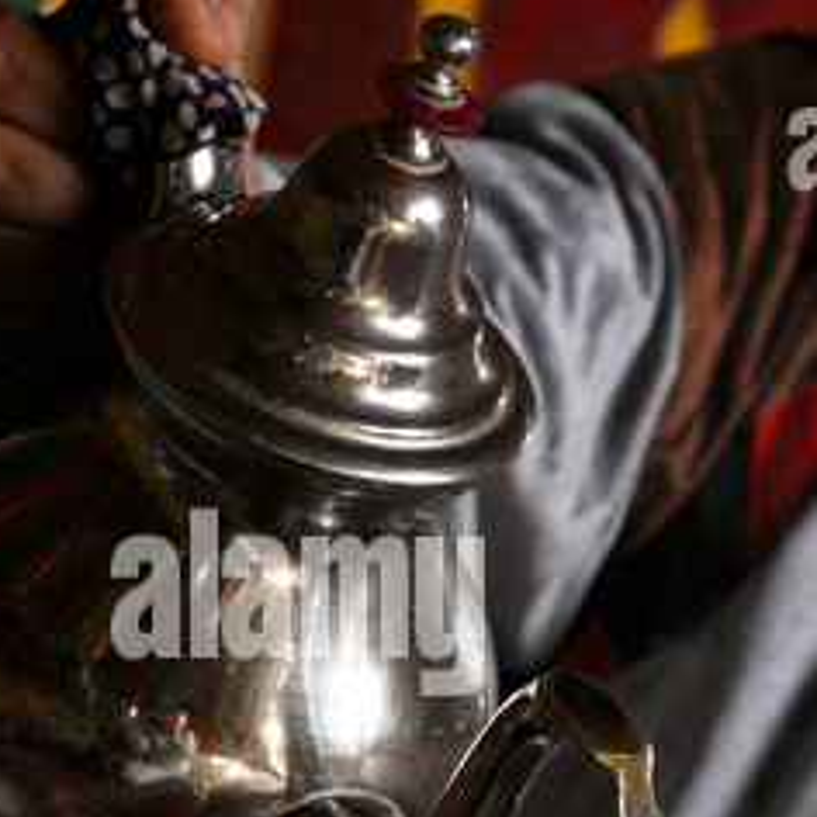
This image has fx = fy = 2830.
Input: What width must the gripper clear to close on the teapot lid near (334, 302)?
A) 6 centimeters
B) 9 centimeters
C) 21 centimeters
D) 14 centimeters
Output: B) 9 centimeters
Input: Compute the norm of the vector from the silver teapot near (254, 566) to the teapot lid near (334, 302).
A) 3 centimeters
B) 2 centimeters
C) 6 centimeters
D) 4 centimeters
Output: C) 6 centimeters
